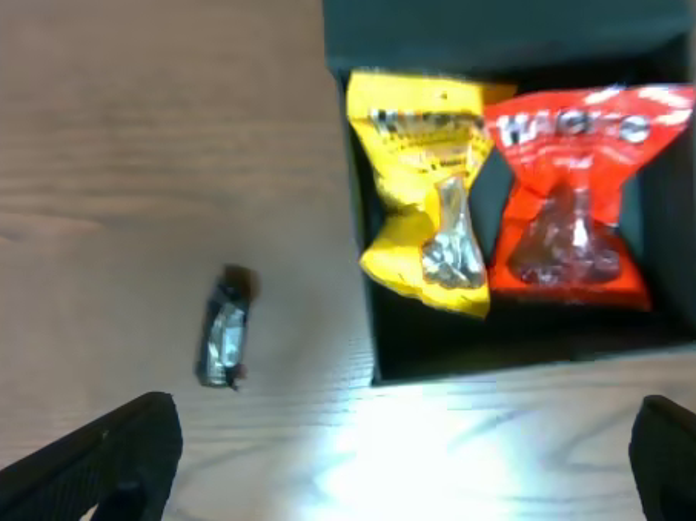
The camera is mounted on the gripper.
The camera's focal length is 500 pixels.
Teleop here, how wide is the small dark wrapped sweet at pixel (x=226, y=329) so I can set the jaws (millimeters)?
30 millimeters
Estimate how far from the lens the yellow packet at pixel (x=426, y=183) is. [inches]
11.4 inches
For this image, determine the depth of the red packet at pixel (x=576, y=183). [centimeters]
29.3 centimeters
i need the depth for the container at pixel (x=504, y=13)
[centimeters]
26.9 centimeters
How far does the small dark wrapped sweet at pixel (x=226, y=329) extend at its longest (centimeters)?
8.7 centimeters
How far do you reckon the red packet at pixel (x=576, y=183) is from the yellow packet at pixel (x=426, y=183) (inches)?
3.5 inches
